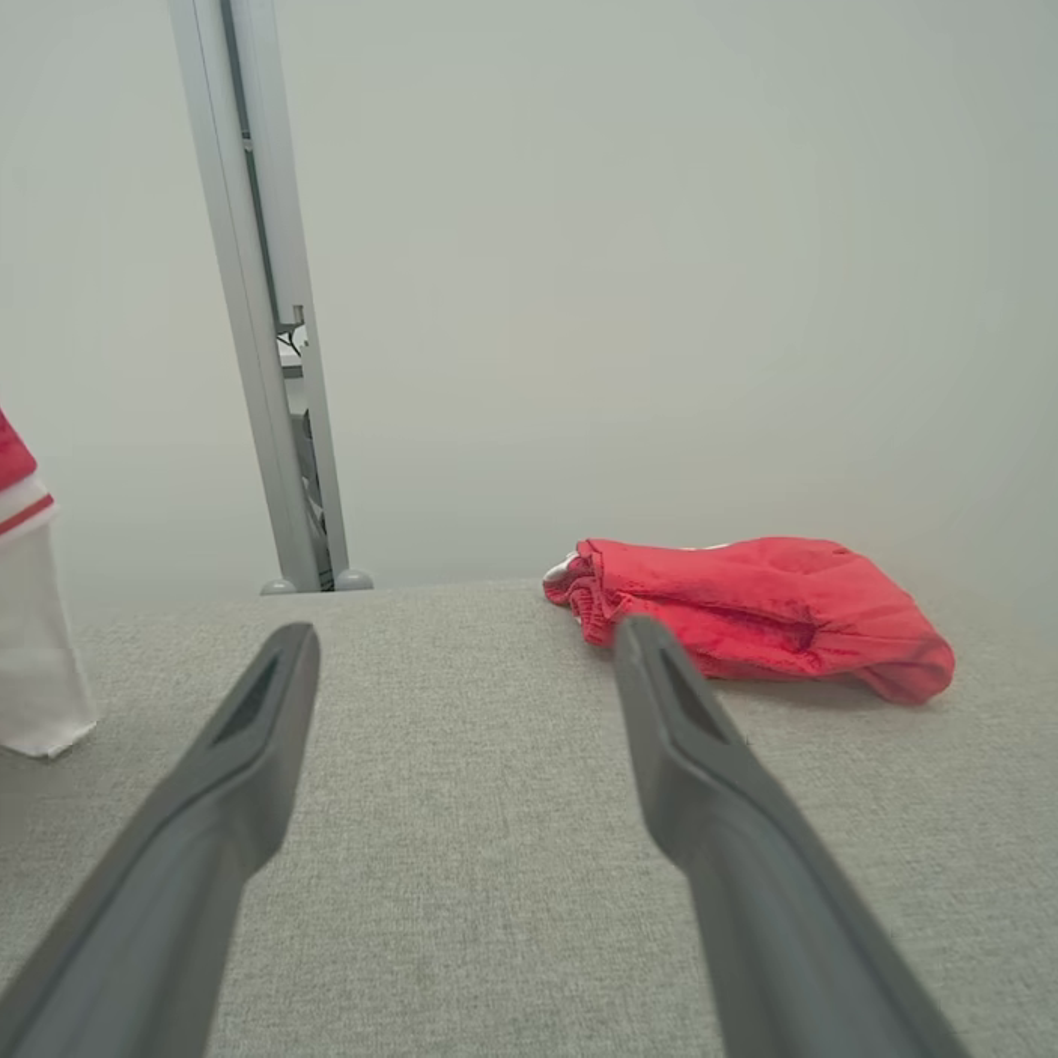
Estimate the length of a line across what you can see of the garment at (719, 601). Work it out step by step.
Actual span ≈ 19.5 cm
Edges: (544, 577), (936, 632)
Apparent span = √((936 - 544)² + (632 - 577)²) = 396 px
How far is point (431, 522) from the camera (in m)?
0.746
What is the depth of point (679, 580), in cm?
32.9
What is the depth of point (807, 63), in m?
0.574
